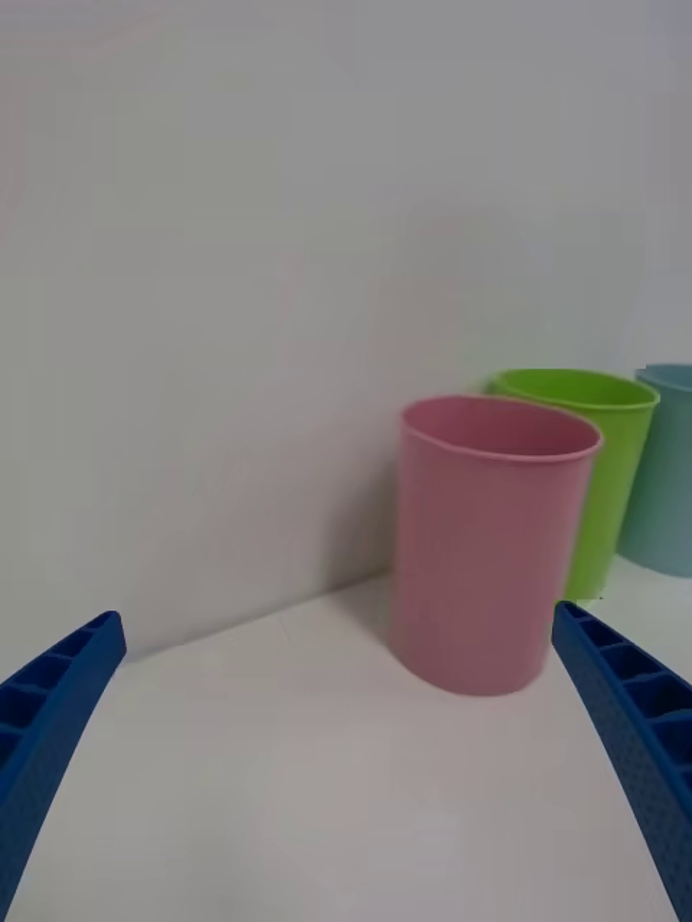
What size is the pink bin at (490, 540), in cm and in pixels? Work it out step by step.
True size ≈ 26.5 cm
Opposite edges: (486, 694), (503, 400)
Apparent size = √((503 - 486)² + (694 - 400)²) = 294 px
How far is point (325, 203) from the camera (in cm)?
46.8
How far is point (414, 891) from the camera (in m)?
0.342
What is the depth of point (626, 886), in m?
0.346
